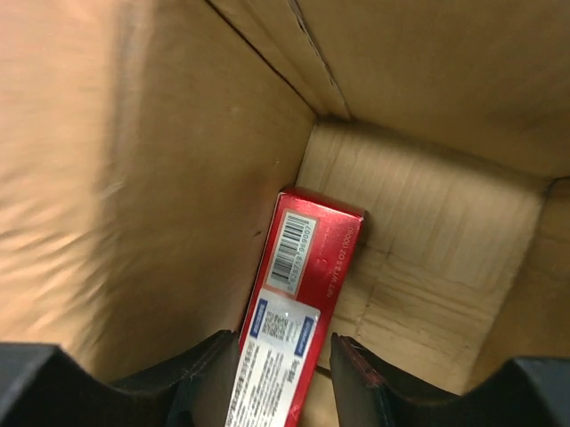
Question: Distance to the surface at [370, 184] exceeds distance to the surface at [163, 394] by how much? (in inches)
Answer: 4.1

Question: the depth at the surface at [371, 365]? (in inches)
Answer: 3.6

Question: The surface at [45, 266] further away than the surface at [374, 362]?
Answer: No

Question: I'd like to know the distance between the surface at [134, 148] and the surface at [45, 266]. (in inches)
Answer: 1.2

